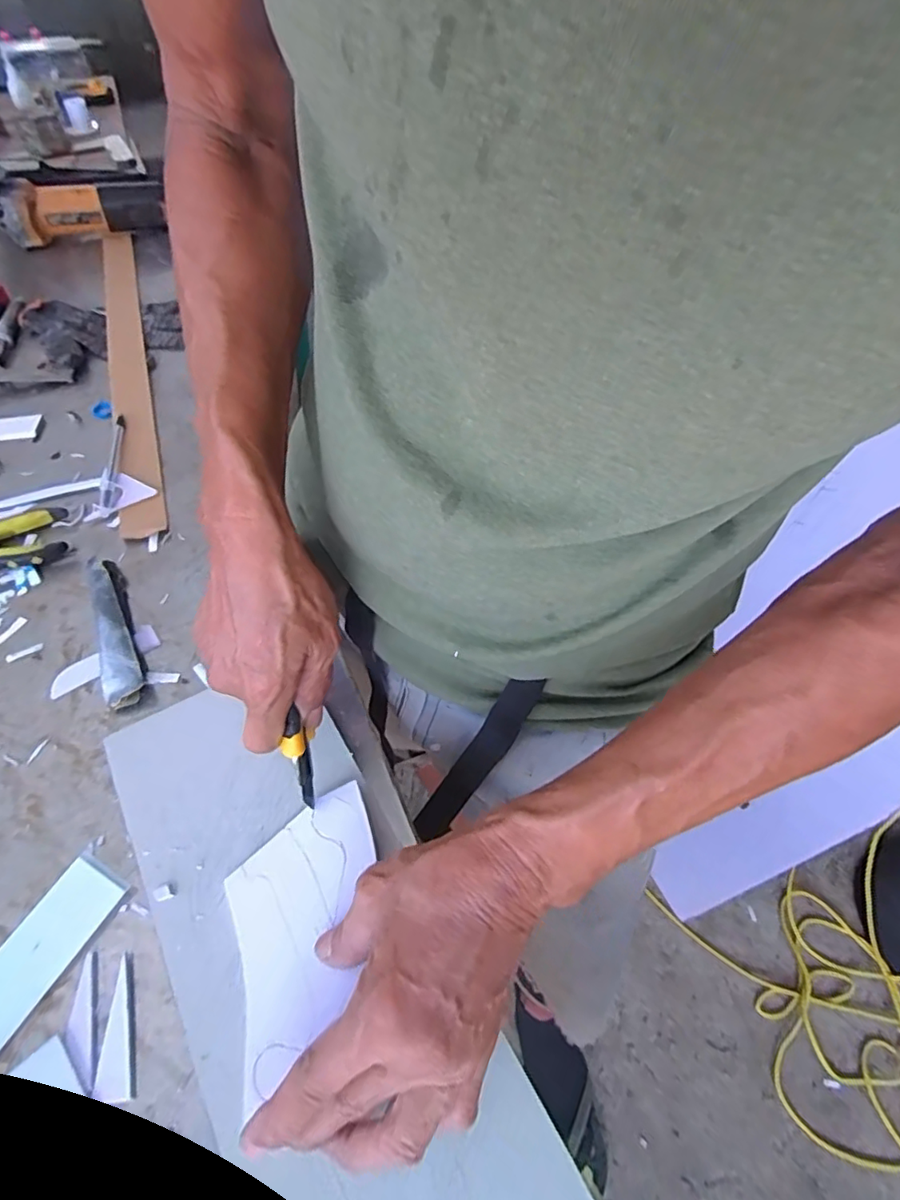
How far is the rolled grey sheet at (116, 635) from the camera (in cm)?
43.5
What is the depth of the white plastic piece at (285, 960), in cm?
32.1
